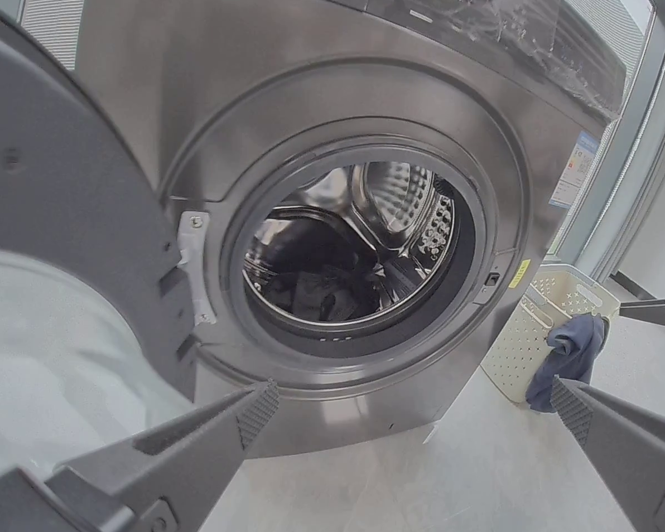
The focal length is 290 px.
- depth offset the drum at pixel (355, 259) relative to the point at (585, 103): 440 mm
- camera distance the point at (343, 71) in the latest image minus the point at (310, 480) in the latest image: -329 mm
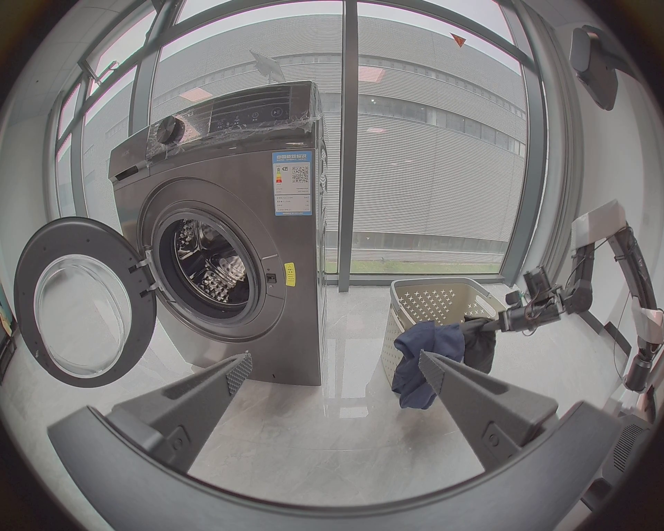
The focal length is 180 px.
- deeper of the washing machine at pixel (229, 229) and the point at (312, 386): the point at (312, 386)
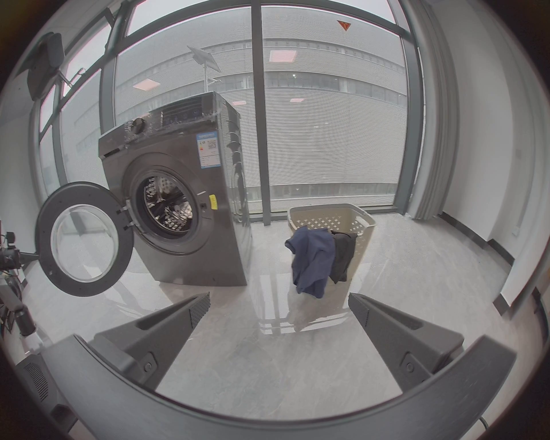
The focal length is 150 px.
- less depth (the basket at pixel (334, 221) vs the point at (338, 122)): the basket at pixel (334, 221)
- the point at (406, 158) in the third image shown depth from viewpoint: 1172 mm
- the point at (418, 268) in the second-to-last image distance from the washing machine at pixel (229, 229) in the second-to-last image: 1274 mm
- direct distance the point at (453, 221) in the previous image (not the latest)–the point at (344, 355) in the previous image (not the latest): 1132 mm
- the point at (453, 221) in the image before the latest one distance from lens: 1103 mm
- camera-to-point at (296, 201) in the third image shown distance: 1382 mm
